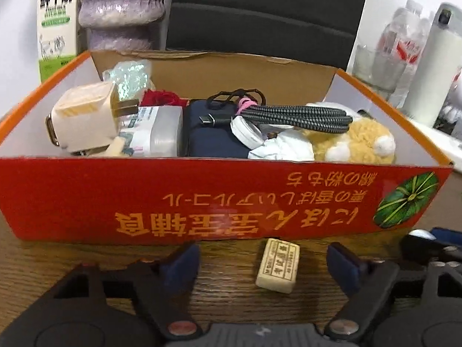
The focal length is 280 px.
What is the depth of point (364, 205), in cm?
17.6
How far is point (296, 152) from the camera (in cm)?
18.5
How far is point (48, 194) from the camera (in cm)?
11.4
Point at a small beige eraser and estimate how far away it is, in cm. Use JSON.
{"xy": [279, 265], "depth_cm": 15.6}
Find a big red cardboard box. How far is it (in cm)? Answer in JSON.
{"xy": [211, 198], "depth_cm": 14.0}
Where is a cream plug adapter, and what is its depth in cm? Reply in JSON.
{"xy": [82, 116], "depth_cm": 13.9}
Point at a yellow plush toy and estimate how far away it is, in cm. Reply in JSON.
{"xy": [356, 142], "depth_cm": 20.9}
